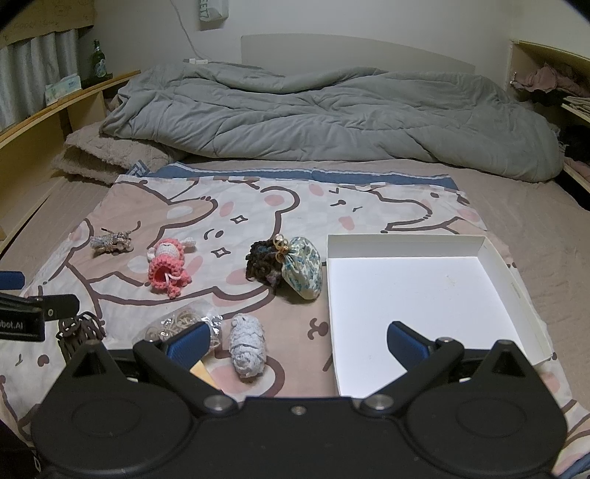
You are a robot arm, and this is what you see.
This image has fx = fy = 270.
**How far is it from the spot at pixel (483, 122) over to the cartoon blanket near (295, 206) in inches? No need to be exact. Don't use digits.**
Thirty-five inches

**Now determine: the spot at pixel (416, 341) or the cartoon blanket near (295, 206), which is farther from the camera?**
The cartoon blanket near (295, 206)

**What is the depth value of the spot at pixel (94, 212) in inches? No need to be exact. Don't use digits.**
Twenty-one inches

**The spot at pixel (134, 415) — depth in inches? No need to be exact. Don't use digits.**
Two inches

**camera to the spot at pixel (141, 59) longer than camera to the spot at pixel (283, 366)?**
Yep

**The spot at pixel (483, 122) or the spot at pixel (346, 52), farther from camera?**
The spot at pixel (346, 52)

